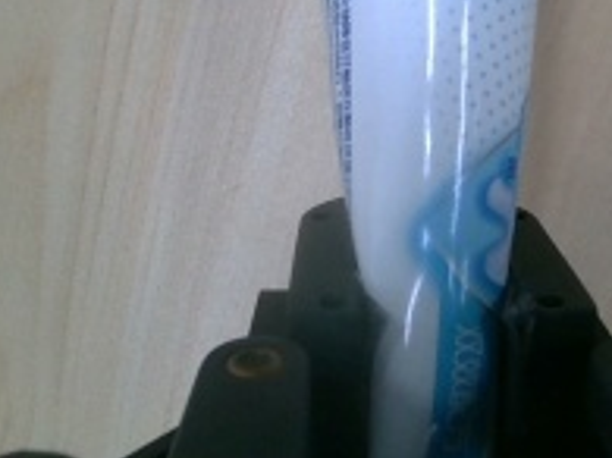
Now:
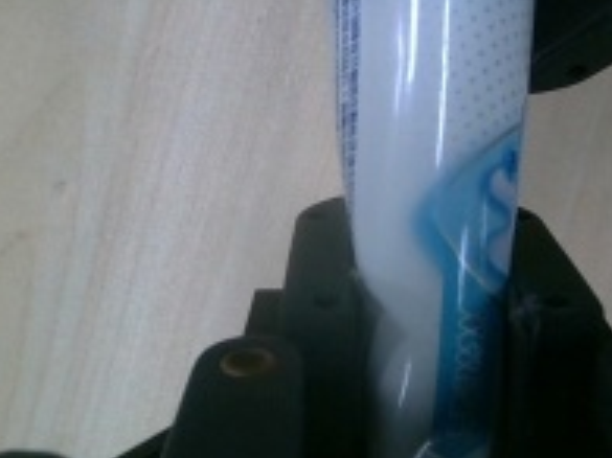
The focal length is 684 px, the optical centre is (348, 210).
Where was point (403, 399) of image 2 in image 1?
moved
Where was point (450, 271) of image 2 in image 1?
moved
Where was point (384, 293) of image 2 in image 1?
moved
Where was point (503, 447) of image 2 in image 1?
on the gripper
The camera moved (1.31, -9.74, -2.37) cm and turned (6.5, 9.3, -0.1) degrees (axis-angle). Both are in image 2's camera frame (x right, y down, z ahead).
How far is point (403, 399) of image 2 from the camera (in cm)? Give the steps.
In image 1: it moved, so can't triangulate
Depth by eye: about 7.8 cm
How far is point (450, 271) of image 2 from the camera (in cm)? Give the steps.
In image 1: it moved, so can't triangulate
Depth by eye: about 7.6 cm
